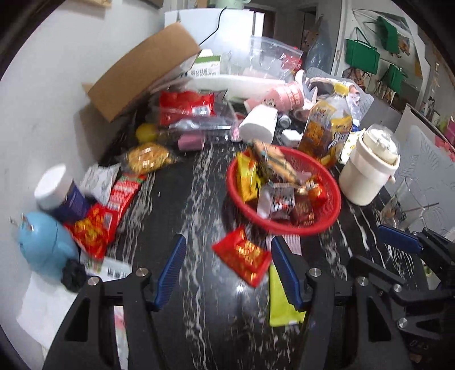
the tea bottle near (324, 131) vs the red snack packet near (242, 256) farther ... tea bottle
width (the red snack packet near (242, 256)) (cm) ... 4.4
distance from camera to the yellow-green packet near (281, 307) (cm) ... 17.3
